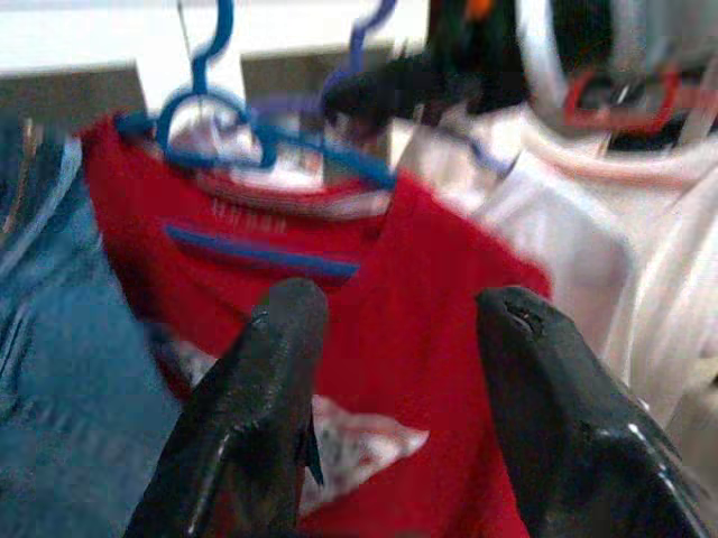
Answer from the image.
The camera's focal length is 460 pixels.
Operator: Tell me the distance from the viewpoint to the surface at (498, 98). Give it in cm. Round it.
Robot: 21 cm
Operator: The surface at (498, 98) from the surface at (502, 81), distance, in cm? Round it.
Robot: 1 cm
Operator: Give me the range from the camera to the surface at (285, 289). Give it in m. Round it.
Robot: 0.09 m
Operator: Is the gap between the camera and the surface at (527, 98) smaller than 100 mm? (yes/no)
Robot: no
